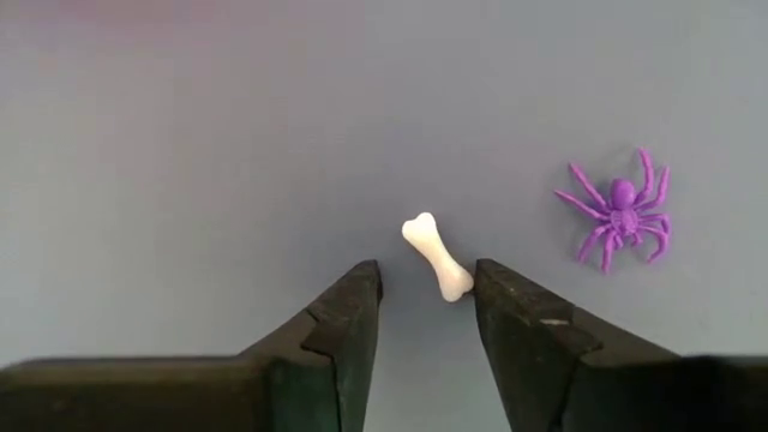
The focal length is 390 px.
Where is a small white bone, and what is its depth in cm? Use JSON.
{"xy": [420, 228], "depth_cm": 10.9}
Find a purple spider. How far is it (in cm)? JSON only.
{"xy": [619, 216], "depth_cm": 10.7}
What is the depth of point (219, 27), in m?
0.11
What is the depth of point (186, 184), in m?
0.11
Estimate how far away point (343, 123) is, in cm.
10.9
